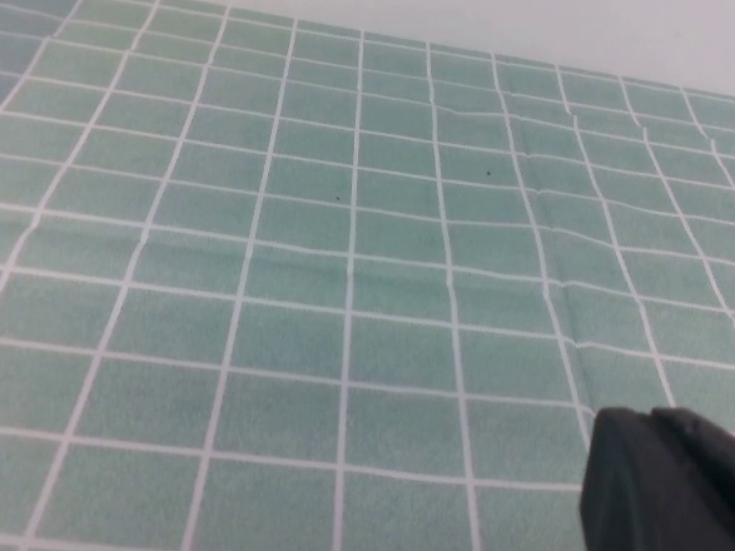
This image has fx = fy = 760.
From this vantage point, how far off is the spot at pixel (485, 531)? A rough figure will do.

That's 34cm.

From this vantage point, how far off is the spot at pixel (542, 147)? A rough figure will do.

That's 61cm.

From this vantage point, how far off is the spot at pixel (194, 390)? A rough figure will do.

That's 38cm.

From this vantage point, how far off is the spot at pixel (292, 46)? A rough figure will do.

That's 69cm.

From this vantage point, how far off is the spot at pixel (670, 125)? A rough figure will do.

That's 67cm.

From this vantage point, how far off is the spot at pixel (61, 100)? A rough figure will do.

That's 56cm.

